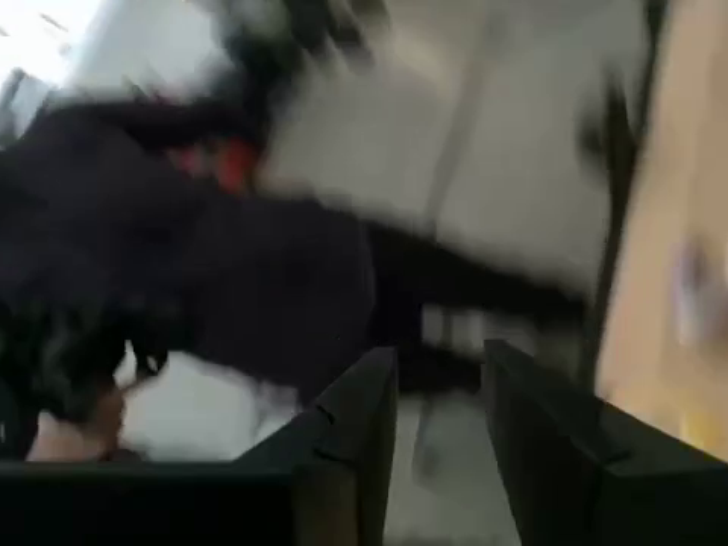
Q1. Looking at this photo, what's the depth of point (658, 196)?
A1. 37.9 cm

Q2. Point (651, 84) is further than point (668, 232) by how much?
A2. 6.8 cm

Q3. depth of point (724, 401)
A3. 28.6 cm

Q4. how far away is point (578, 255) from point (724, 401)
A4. 116.7 cm

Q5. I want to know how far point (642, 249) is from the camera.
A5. 37.5 cm

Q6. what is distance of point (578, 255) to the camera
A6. 137.6 cm

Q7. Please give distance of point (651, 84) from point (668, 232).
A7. 15.8 cm

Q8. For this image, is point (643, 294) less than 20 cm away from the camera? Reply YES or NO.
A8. NO

